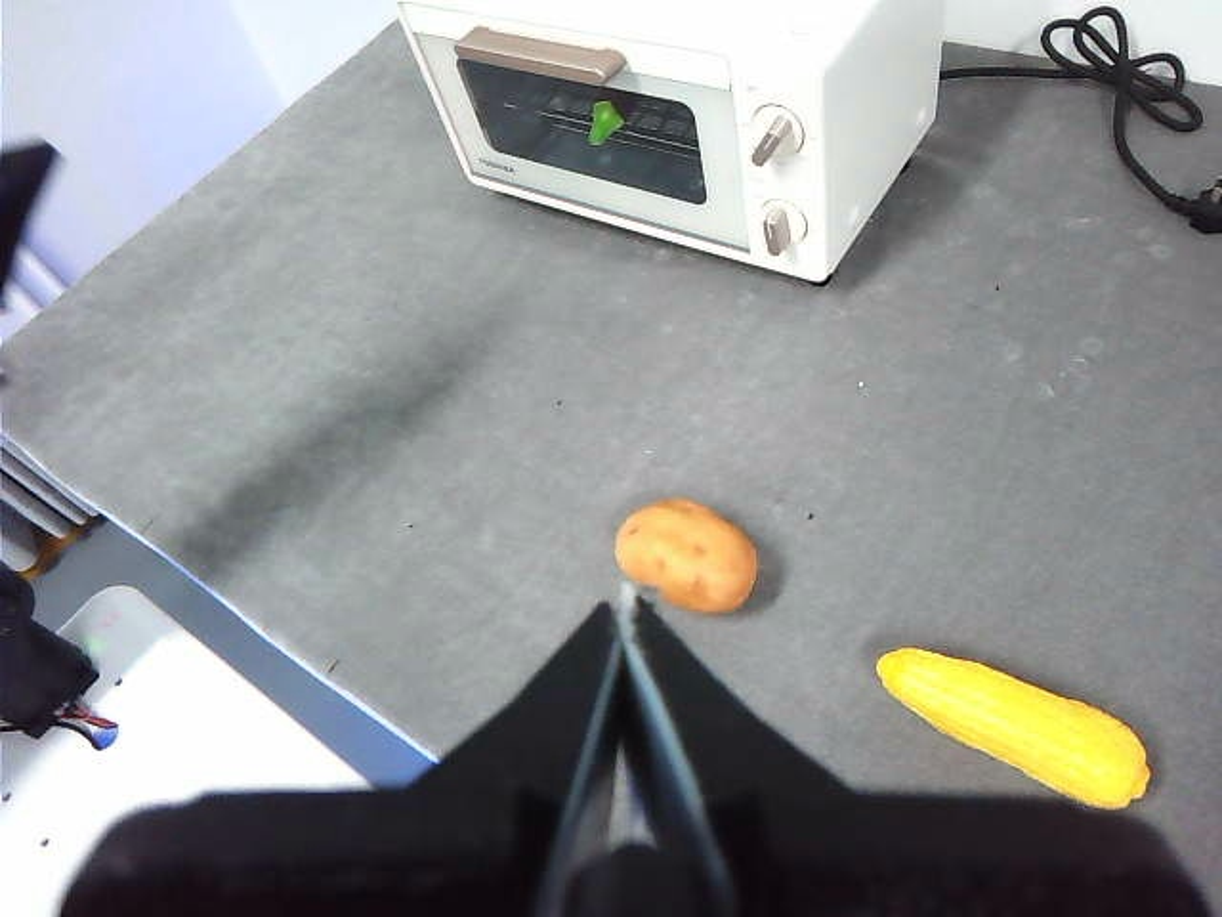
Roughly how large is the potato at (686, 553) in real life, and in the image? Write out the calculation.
Physical span: about 8.7 cm
Edges: (628, 518), (751, 592)
Span in pixels = sqrt((751 - 628)^2 + (592 - 518)^2) = 144 px
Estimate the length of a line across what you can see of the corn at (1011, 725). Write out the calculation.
Physical span: about 4.1 cm
Edges: (997, 758), (1030, 685)
Span in pixels = sqrt((1030 - 997)^2 + (758 - 685)^2) = 80 px
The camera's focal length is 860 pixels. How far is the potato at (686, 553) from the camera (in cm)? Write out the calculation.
Depth = focal length * physical span / span in pixels = 860 * 8.7 / 144 = 52.0 cm
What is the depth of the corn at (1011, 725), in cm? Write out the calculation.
Depth = focal length * physical span / span in pixels = 860 * 4.1 / 80 = 44.1 cm
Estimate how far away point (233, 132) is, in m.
1.578
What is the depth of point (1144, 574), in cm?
50.2
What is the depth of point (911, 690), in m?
0.462
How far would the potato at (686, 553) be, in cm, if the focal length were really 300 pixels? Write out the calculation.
Depth = focal length * physical span / span in pixels = 300 * 8.7 / 144 = 18.1 cm
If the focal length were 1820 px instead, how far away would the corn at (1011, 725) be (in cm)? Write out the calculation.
Depth = focal length * physical span / span in pixels = 1820 * 4.1 / 80 = 93.3 cm
